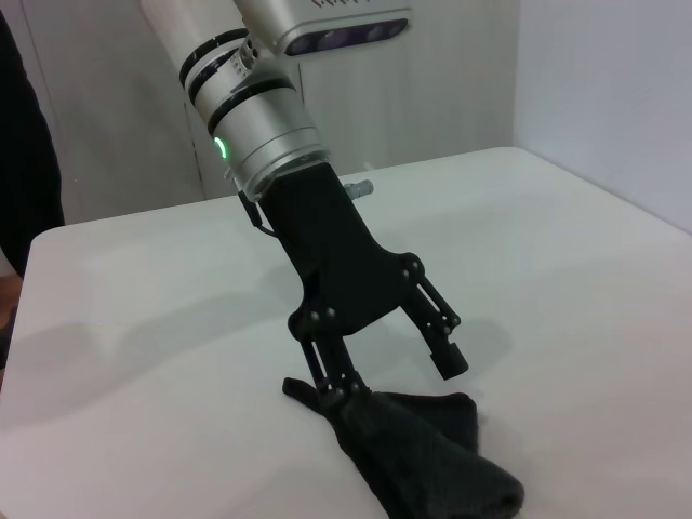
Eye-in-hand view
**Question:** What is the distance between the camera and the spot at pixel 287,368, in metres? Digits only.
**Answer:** 0.470

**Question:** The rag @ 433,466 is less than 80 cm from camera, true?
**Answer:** yes

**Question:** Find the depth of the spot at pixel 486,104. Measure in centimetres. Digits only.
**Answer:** 113.6

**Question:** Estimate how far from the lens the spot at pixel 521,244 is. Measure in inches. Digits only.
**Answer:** 23.9

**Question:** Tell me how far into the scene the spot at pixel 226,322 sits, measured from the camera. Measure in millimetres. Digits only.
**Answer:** 529

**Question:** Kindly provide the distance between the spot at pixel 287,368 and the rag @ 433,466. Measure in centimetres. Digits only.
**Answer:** 16.0

